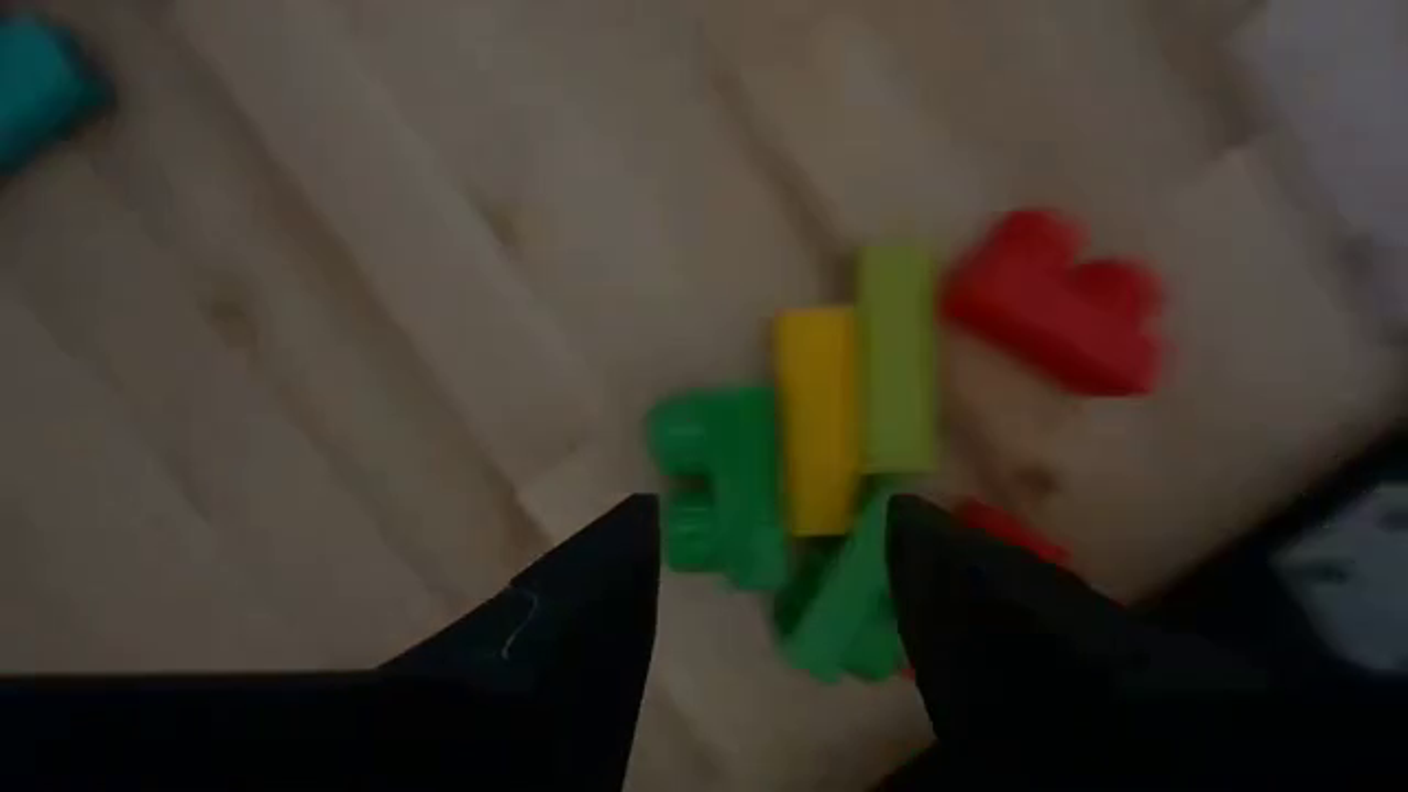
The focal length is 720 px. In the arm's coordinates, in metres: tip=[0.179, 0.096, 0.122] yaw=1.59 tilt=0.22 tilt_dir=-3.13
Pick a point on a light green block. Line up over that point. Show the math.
Light green block: pixel (898, 353)
Going straight down, the gripper lands at: (744, 410)
Offset right in the image ≈ 0.050 m
Offset up in the image ≈ 0.017 m
Image right, in the arm's axes = (cos(yaw), sin(yaw)) = (cos(1.59), sin(1.59)) = (-0.019, 1.000)
Image up, in the arm's axes = (-sin(yaw), cos(yaw)) = (-1.000, -0.019)
Move = offset right × image right + offset up × image up = 0.050 × (-0.019, 1.000) + 0.017 × (-1.000, -0.019) = (-0.018, 0.050) m
New position = tip + move = (0.179, 0.096) + (-0.018, 0.050) = (0.161, 0.146) m
Length of the move = √((-0.018)² + 0.050²) = 0.053 m
Lined up before the move (within 0.02 m)? 0.053 ≥ 0.02, so no
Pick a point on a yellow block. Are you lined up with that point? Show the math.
Yellow block: pixel (815, 416)
Going straight down, the gripper lands at: (744, 410)
Offset right in the image ≈ 0.023 m
Offset up in the image ≈ -0.003 m
Image right, in the arm's axes = (cos(yaw), sin(yaw)) = (cos(1.59), sin(1.59)) = (-0.019, 1.000)
Image up, in the arm's axes = (-sin(yaw), cos(yaw)) = (-1.000, -0.019)
Move = offset right × image right + offset up × image up = 0.023 × (-0.019, 1.000) + (-0.003) × (-1.000, -0.019) = (0.003, 0.023) m
New position = tip + move = (0.179, 0.096) + (0.003, 0.023) = (0.182, 0.119) m
Length of the move = √(0.003² + 0.023²) = 0.023 m
Lined up (within 0.02 m)? 0.023 ≥ 0.02, so no
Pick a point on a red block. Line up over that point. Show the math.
Red block: pixel (1057, 295)
Going straight down, the gripper lands at: (744, 410)
Offset right in the image ≈ 0.093 m
Offset up in the image ≈ 0.034 m
Image right, in the arm's axes = (cos(yaw), sin(yaw)) = (cos(1.59), sin(1.59)) = (-0.019, 1.000)
Image up, in the arm's axes = (-sin(yaw), cos(yaw)) = (-1.000, -0.019)
Move = offset right × image right + offset up × image up = 0.093 × (-0.019, 1.000) + 0.034 × (-1.000, -0.019) = (-0.036, 0.092) m
New position = tip + move = (0.179, 0.096) + (-0.036, 0.092) = (0.143, 0.188) m
Length of the move = √((-0.036)² + 0.092²) = 0.099 m
Lined up before the move (within 0.02 m)? 0.099 ≥ 0.02, so no
